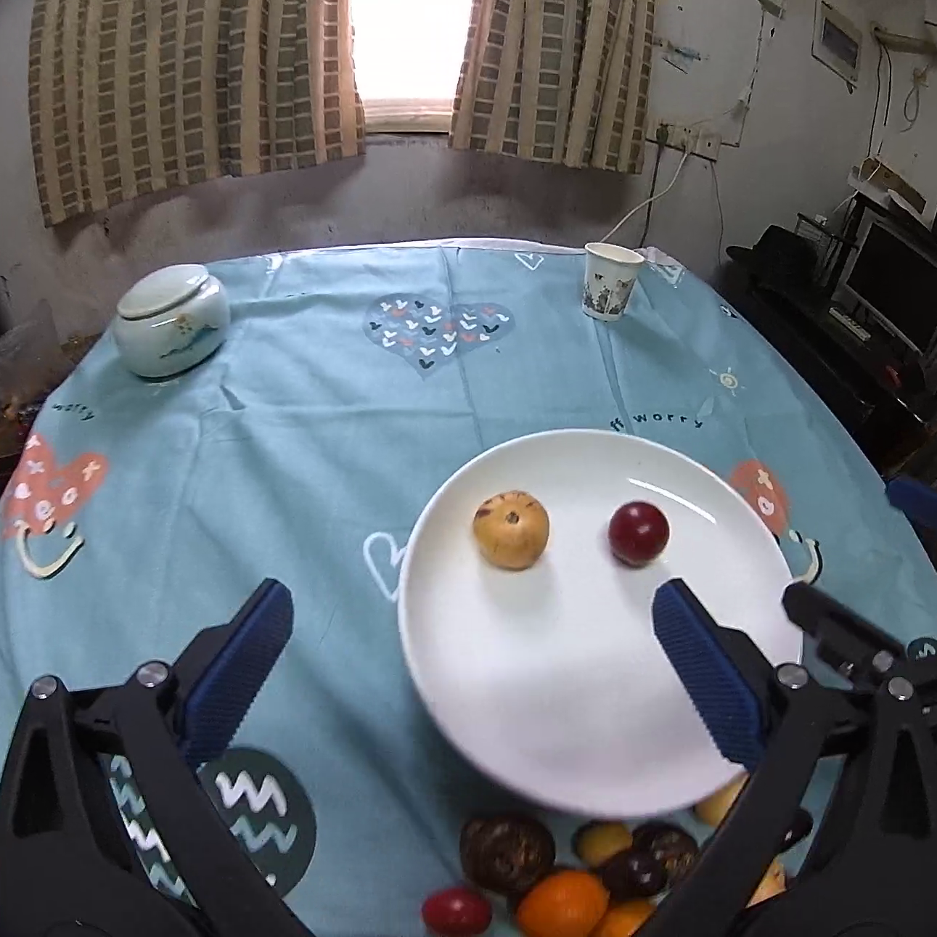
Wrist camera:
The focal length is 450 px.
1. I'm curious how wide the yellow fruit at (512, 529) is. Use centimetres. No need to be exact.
5 centimetres.
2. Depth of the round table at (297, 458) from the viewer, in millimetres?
323 millimetres.
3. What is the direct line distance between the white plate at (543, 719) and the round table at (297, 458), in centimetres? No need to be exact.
25 centimetres.
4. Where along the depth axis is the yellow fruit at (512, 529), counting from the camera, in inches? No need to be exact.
10 inches.
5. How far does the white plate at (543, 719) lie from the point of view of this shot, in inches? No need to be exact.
8 inches.
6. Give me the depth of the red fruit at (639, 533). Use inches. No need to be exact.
10 inches.
